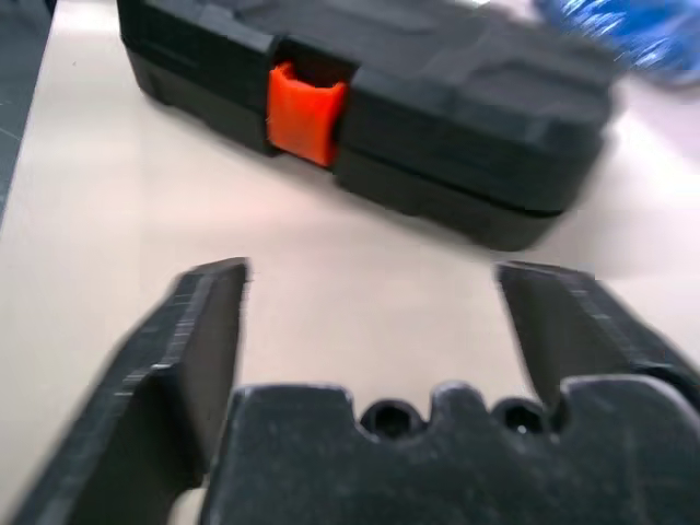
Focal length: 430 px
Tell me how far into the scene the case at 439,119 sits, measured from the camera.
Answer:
Close to 6.3 inches.
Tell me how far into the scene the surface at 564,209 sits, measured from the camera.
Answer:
Close to 6.8 inches.
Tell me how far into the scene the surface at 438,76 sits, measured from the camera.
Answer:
Close to 6.5 inches.
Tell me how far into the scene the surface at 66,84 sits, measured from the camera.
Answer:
Close to 9.1 inches.
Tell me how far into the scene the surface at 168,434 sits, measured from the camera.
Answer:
Close to 2.5 inches.
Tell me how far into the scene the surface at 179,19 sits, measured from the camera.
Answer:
Close to 7.2 inches.
